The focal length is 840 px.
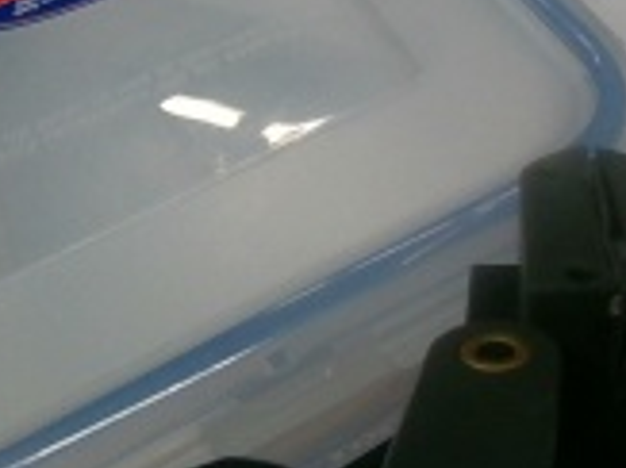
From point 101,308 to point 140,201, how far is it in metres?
0.028

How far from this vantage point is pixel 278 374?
17.5cm

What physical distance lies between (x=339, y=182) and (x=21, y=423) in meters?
0.082

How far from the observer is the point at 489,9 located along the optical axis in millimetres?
208

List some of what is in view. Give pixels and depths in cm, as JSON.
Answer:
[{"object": "box", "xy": [78, 143], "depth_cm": 22.9}]

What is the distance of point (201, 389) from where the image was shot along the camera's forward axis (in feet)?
0.572

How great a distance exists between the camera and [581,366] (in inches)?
3.01

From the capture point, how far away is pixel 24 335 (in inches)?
7.96

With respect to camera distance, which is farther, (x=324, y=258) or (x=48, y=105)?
(x=48, y=105)

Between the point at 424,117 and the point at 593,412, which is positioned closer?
the point at 593,412

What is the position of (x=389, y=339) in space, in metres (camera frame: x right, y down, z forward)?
(0.016, 0.021, 0.170)

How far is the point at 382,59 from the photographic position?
0.697 feet

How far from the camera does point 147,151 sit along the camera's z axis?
221 mm

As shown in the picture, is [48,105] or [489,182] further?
[48,105]

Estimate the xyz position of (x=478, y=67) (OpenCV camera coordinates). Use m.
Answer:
(0.040, -0.041, 0.201)

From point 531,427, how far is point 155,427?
124 mm

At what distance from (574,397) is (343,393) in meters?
0.095

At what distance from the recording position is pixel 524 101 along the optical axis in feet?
0.630
